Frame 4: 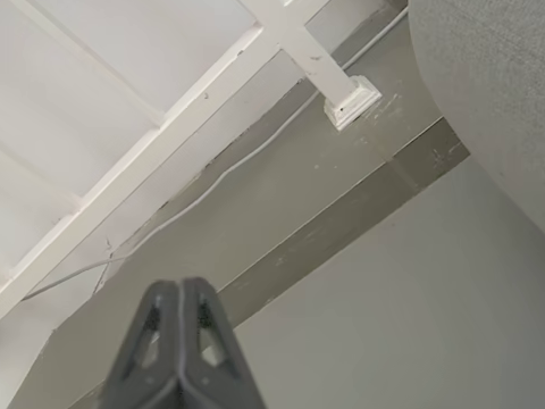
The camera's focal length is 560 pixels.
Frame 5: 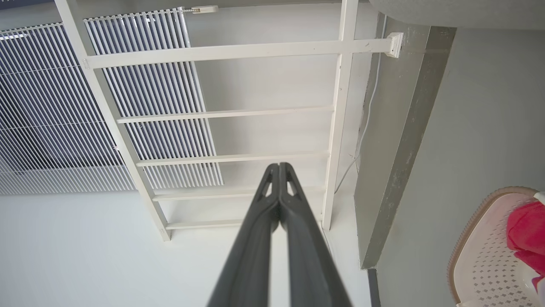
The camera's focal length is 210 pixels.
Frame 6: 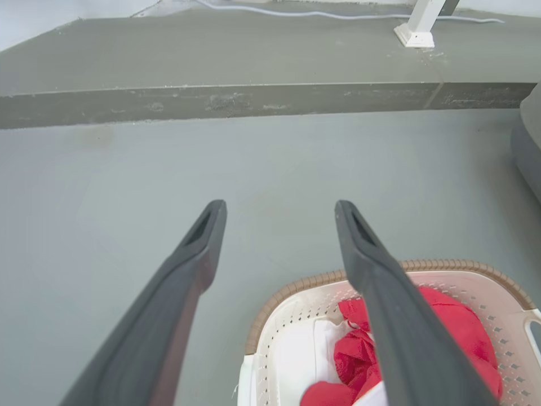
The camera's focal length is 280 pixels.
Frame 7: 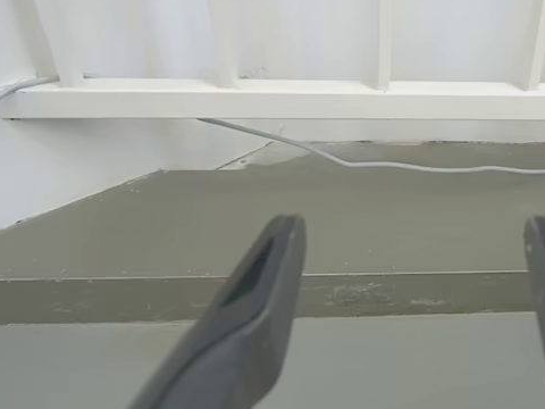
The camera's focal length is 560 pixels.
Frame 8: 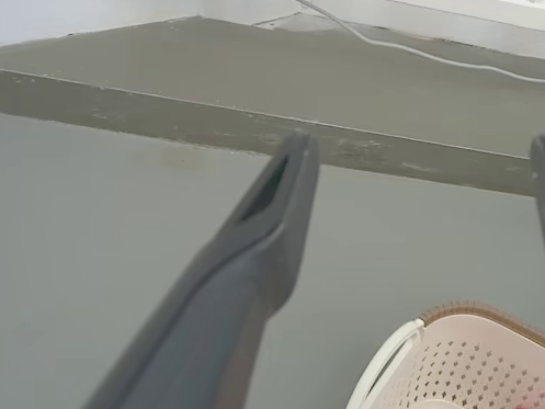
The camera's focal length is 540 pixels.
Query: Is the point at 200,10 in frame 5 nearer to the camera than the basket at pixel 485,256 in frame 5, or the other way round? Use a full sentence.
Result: Comparing the basket at pixel 485,256 in frame 5 with the point at 200,10 in frame 5, the nearer to the camera is the basket at pixel 485,256 in frame 5.
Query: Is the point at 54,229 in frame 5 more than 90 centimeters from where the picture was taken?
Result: yes
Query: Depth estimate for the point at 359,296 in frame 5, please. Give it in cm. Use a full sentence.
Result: The scene depth at the point at 359,296 in frame 5 is 103.5 centimeters.
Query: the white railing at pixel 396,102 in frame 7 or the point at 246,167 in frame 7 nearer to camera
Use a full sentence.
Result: Comparing the white railing at pixel 396,102 in frame 7 and the point at 246,167 in frame 7, the smaller distance from the camera belongs to the white railing at pixel 396,102 in frame 7.
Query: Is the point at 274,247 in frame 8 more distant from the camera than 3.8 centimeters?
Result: yes
